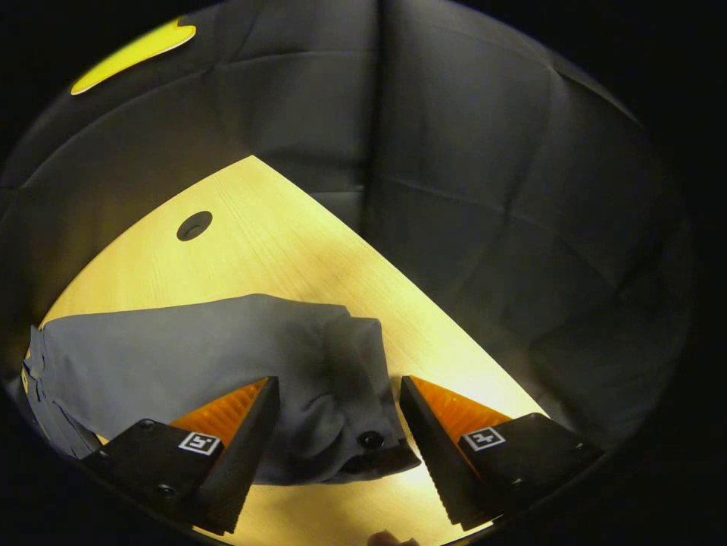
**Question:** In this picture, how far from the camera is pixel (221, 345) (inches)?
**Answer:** Around 6.0 in.

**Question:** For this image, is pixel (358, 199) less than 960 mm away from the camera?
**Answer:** yes

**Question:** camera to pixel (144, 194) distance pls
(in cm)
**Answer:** 24.4 cm.

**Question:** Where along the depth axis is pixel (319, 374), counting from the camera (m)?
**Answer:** I'd say 0.143 m.

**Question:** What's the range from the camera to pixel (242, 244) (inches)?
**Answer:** Looks like 8.3 in.

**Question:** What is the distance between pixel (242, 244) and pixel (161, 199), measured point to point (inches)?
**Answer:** Straight line: 9.6 in.

